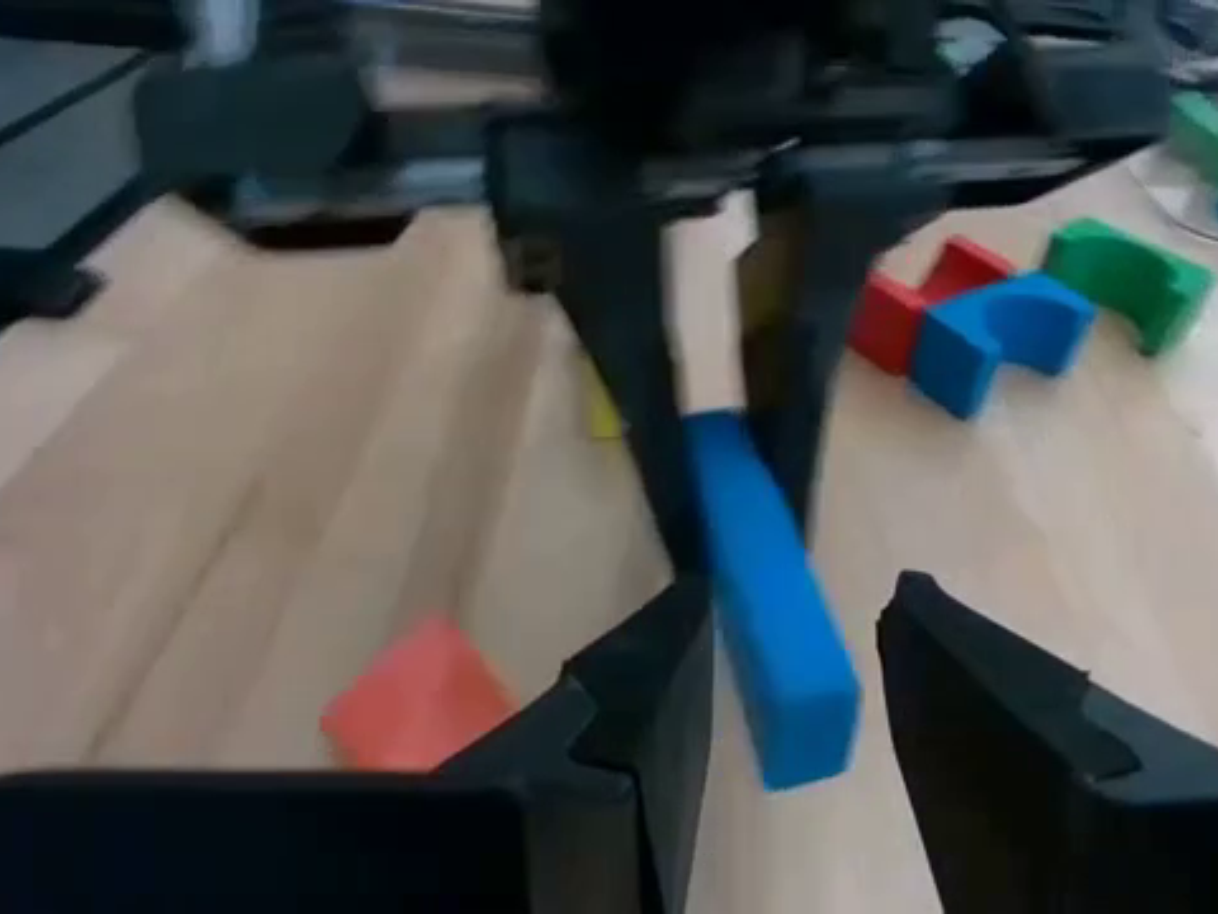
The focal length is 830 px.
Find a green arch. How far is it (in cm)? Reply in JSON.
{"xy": [1130, 275], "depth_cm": 33.6}
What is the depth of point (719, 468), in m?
0.164
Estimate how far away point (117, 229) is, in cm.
33.8
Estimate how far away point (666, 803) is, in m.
0.068
